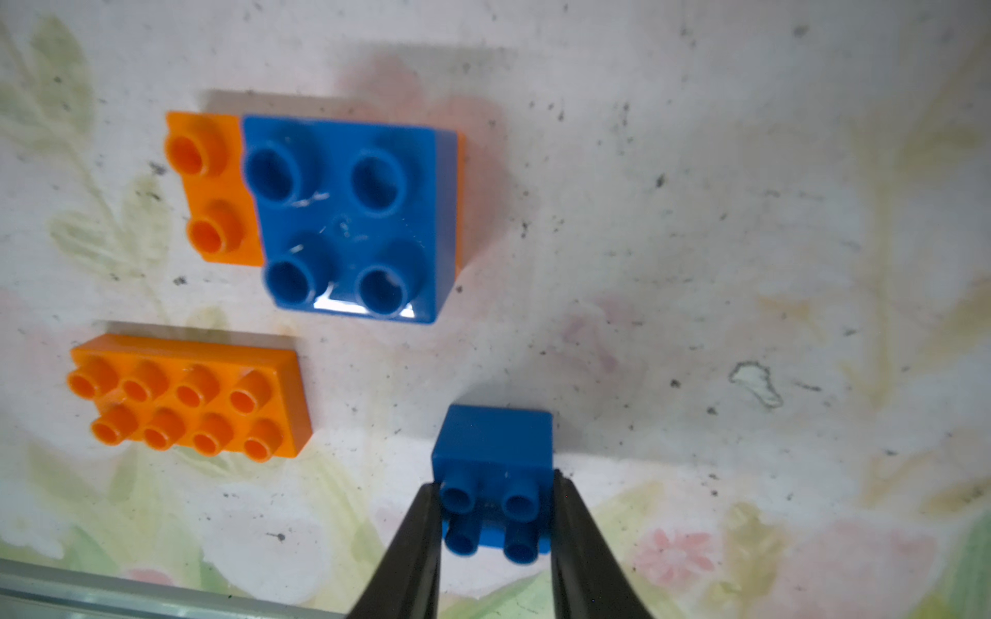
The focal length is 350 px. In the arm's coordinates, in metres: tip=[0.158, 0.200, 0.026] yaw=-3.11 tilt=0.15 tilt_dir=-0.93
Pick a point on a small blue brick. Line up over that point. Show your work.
Small blue brick: pixel (493, 471)
Spot straight below the gripper: (492, 500)
Offset right in the picture ~ 0.000 m
Offset up in the picture ~ 0.014 m
Picture right, in the arm's axes = (cos(yaw), sin(yaw)) = (cos(-3.11), sin(-3.11)) = (-1.000, -0.032)
Picture up, in the arm's axes = (-sin(yaw), cos(yaw)) = (0.032, -1.000)
Move = offset right * picture right + offset up * picture up = 0.000 * (-1.000, -0.032) + 0.014 * (0.032, -1.000) = (0.000, -0.014) m
Target = tip + move = (0.158, 0.200) + (0.000, -0.014) = (0.158, 0.186) m
Distance to move = sqrt(0.000**2 + (-0.014)**2) = 0.014 m
Lined up before moving (within 0.02 m)? 0.014 < 0.02, so yes
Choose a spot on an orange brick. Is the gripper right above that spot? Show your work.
Orange brick: pixel (207, 187)
Spot straight below the gripper: (492, 500)
Offset right in the picture ~ -0.067 m
Offset up in the picture ~ 0.076 m
Picture right, in the arm's axes = (cos(yaw), sin(yaw)) = (cos(-3.11), sin(-3.11)) = (-1.000, -0.032)
Picture up, in the arm's axes = (-sin(yaw), cos(yaw)) = (0.032, -1.000)
Move = offset right * picture right + offset up * picture up = -0.067 * (-1.000, -0.032) + 0.076 * (0.032, -1.000) = (0.069, -0.074) m
Target = tip + move = (0.158, 0.200) + (0.069, -0.074) = (0.227, 0.126) m
Distance to move = sqrt(0.069**2 + (-0.074)**2) = 0.101 m
Lined up (within 0.02 m)? 0.101 >= 0.02, so no
